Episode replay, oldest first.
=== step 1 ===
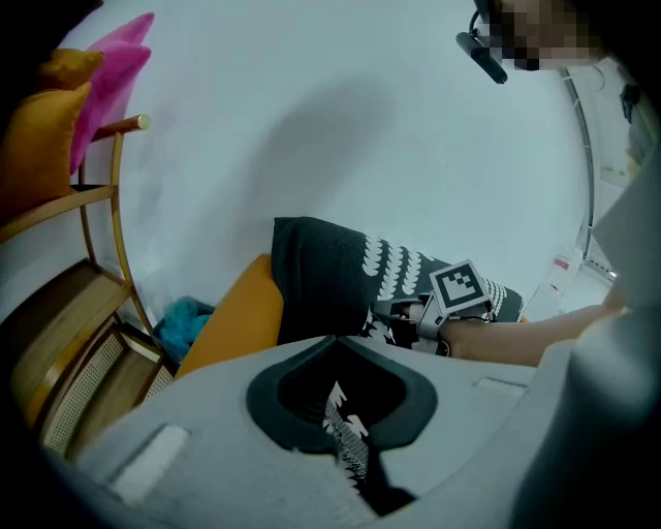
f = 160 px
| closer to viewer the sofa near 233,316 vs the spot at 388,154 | sofa near 233,316 |
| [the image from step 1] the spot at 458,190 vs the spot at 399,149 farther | spot at 458,190 |
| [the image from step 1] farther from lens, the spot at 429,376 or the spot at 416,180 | spot at 416,180 |
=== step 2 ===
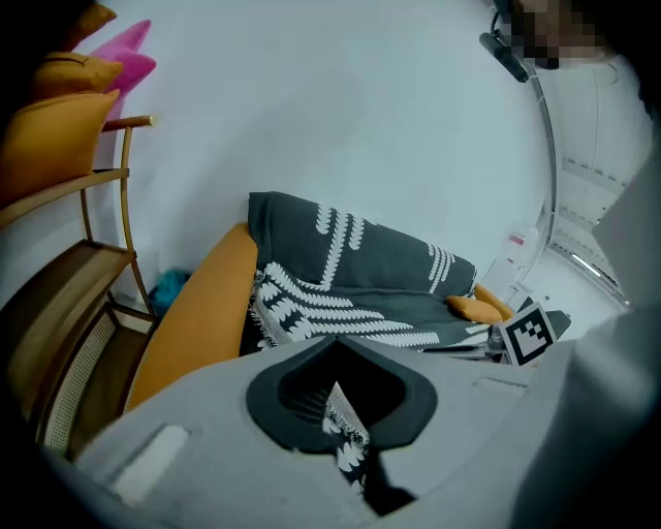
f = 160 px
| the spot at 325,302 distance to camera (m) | 0.528 |
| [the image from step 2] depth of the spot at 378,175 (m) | 0.514 |
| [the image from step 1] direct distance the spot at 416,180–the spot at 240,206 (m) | 0.449 |
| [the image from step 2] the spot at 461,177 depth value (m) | 0.609 |
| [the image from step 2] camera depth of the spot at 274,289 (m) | 0.363 |
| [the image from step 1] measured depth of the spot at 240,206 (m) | 0.332 |
